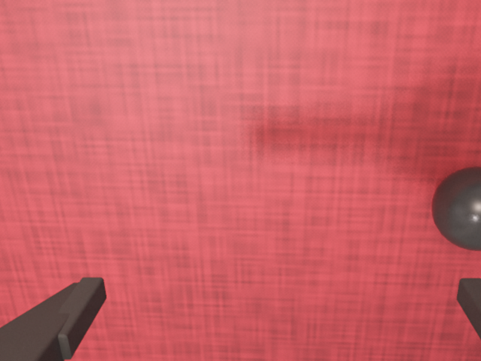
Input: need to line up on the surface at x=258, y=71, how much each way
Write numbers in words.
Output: left one centimetre, up four centimetres
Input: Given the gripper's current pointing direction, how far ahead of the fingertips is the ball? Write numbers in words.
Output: eight centimetres
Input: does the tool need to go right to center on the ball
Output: yes
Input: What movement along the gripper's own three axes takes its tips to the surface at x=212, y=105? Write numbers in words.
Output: left four centimetres, up three centimetres, forward twelve centimetres
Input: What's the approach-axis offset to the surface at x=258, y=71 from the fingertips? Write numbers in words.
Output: twelve centimetres
